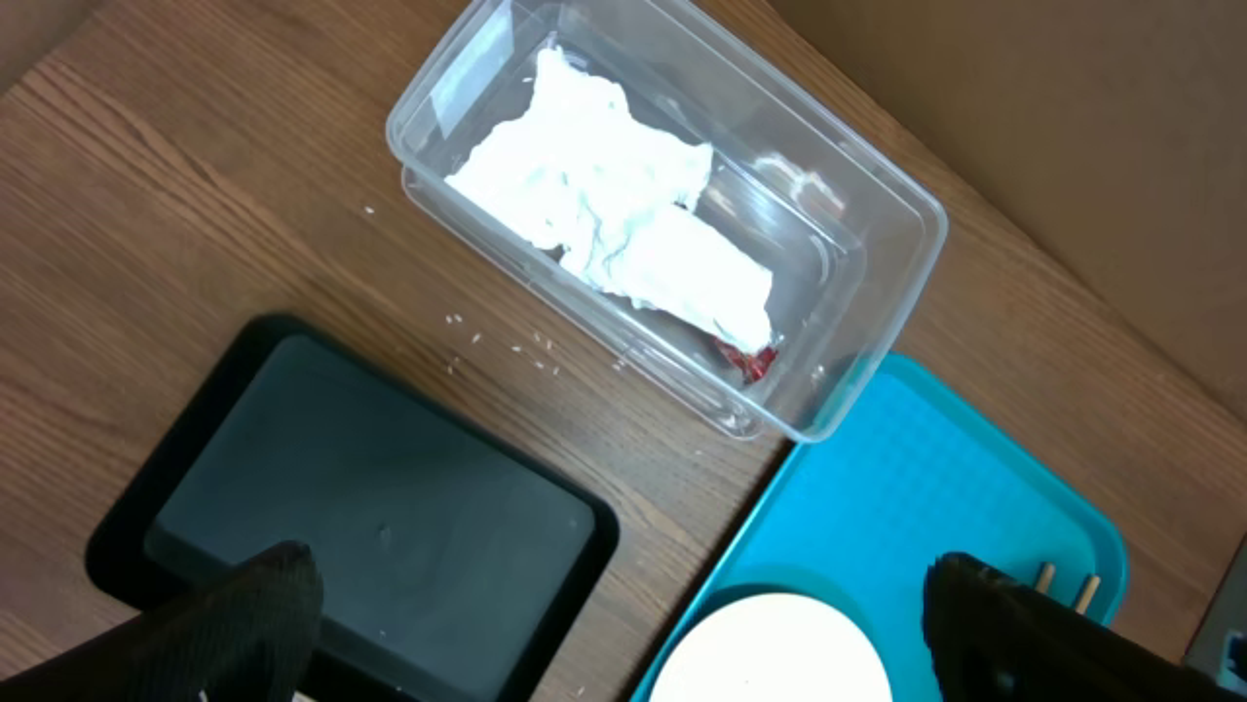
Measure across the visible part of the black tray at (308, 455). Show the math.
Actual size ≈ 28.7 cm
Opposite edges: (166, 434), (548, 661)
Size in pixels = sqrt((548 - 166)^2 + (661 - 434)^2) = 444 px
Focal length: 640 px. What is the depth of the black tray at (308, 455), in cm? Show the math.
Depth = focal length * actual size / size in pixels = 640 * 28.7 / 444 = 41.4 cm
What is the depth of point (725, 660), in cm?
45.2
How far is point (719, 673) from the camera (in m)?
0.45
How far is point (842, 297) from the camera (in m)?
0.49
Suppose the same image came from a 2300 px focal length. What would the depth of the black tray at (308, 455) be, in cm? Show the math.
Depth = focal length * actual size / size in pixels = 2300 * 28.7 / 444 = 148.7 cm
